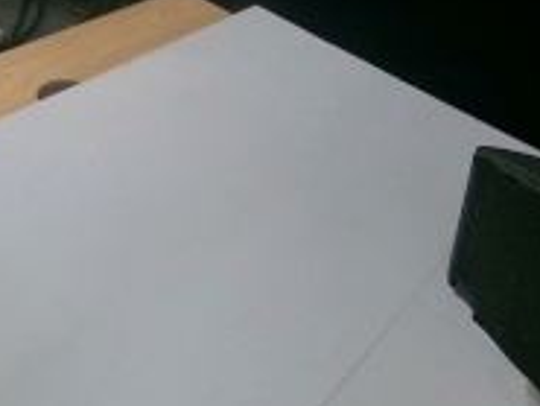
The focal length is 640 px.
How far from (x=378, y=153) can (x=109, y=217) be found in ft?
0.776

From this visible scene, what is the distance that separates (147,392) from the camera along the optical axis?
31.1 centimetres

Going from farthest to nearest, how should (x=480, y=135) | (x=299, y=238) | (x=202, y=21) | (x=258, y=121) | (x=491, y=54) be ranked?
1. (x=491, y=54)
2. (x=202, y=21)
3. (x=480, y=135)
4. (x=258, y=121)
5. (x=299, y=238)

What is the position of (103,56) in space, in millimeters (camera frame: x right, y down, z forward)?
(-157, -137, 585)

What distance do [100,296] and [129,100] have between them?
0.206m

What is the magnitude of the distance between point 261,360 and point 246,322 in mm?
26

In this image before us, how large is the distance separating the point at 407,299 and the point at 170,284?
151 millimetres

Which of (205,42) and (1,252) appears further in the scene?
(205,42)

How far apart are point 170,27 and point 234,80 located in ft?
0.457

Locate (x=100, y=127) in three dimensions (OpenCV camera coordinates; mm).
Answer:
(-128, -57, 467)

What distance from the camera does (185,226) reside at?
41.0 centimetres

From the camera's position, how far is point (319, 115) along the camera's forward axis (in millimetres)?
555

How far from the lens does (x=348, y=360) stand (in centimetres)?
36.5

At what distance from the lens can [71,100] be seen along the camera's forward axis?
484mm

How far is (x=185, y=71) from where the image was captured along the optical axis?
557mm

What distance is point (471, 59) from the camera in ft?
4.276

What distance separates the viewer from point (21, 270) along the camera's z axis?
347 millimetres

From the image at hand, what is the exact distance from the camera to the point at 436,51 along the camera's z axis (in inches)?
52.98

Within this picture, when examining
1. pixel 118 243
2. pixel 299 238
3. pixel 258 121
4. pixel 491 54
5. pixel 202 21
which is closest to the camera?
pixel 118 243

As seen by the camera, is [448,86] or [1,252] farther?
[448,86]

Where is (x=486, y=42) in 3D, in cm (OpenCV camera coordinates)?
(39.2, -29.6, 127.1)

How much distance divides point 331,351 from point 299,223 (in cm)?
10.5

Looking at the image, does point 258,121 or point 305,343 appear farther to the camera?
point 258,121
